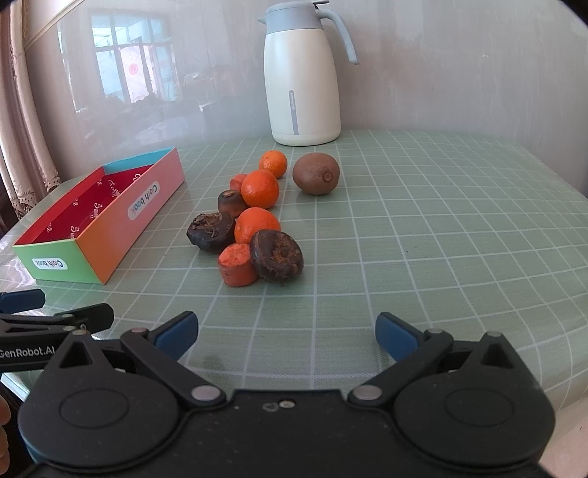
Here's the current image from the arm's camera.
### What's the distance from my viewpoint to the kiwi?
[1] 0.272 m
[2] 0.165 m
[1] 0.272 m

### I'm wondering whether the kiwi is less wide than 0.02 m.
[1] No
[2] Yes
[1] No

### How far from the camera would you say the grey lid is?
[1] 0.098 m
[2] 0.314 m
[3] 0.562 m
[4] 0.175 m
[2] 0.314 m

